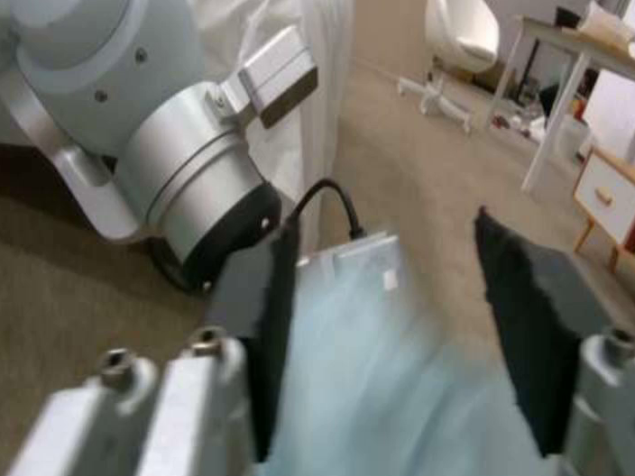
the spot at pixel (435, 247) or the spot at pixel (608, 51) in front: the spot at pixel (435, 247)
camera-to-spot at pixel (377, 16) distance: 3.72m
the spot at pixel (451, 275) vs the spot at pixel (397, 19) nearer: the spot at pixel (451, 275)
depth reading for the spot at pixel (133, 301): 0.91m
